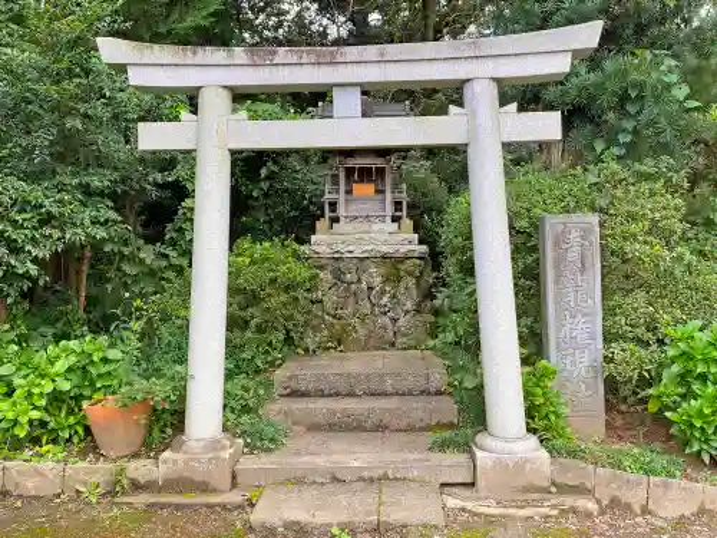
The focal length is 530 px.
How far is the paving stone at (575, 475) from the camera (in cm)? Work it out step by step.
Edges: (551, 469), (594, 478)
Real size ≈ 29.9 cm
Apparent size = √((594 - 551)² + (478 - 469)²) = 44 px
Distance = focal length · real size / apparent size = 530 · 29.9 / 44 = 360.2 cm
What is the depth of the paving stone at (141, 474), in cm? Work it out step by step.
Edges: (125, 474), (158, 474)
Real size ≈ 23.2 cm
Apparent size = 158 - 125 = 33 px
Distance = focal length · real size / apparent size = 530 · 23.2 / 33 = 372.6 cm
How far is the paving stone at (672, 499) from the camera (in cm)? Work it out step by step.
Edges: (648, 497), (703, 497)
Real size ≈ 36.1 cm
Apparent size = 703 - 648 = 55 px
Distance = focal length · real size / apparent size = 530 · 36.1 / 55 = 347.9 cm
